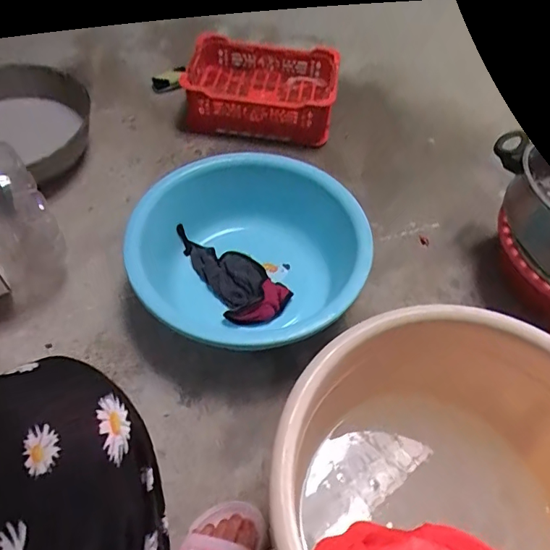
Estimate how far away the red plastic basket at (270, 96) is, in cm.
109.8
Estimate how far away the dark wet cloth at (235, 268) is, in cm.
82.2
